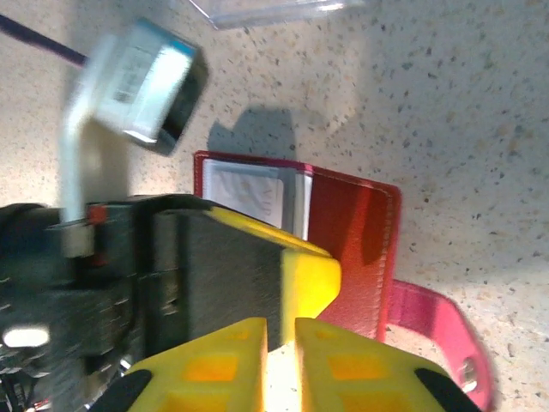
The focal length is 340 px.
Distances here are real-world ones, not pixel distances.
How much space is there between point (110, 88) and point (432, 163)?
5.23 inches

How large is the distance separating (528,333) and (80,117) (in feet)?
0.63

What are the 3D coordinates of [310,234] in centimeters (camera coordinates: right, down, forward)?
(1.9, 1.4, 18.3)

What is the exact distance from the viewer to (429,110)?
5.80 inches

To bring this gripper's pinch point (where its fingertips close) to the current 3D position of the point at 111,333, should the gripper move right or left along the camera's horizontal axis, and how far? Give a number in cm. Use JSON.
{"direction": "left", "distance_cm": 5.0}

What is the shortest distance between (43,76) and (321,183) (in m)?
0.35

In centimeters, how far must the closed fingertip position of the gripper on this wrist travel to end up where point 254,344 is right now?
2.2

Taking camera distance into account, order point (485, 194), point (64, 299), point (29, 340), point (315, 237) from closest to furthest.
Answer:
point (64, 299) < point (29, 340) < point (485, 194) < point (315, 237)

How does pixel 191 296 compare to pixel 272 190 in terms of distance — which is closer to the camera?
pixel 191 296

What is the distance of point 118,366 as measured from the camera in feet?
0.37

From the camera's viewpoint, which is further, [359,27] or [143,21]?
[359,27]

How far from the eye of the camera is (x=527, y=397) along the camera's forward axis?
14.4 cm

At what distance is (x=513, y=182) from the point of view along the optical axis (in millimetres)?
134

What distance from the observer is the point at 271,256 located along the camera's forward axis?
117 mm

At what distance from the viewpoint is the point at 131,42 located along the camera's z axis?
10.9 cm

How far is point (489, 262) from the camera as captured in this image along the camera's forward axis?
0.472 feet

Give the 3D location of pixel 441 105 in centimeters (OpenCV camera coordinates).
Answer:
(7.2, -4.5, 14.4)

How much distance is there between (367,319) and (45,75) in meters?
0.40

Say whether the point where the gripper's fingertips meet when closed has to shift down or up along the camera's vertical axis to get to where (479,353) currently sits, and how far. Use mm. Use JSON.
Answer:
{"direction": "down", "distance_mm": 31}

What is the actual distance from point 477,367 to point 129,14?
32.0 centimetres

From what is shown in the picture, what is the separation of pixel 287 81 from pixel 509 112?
107mm

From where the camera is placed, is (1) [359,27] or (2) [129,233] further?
(1) [359,27]

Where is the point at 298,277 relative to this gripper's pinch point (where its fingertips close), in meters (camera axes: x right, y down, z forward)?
(0.007, -0.010, 0.027)

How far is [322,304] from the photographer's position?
13.6 cm

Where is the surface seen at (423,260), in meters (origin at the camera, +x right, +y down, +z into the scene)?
(0.071, 0.024, 0.160)

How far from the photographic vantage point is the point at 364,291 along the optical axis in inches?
6.78

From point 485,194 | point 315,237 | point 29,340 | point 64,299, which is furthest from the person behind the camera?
point 315,237
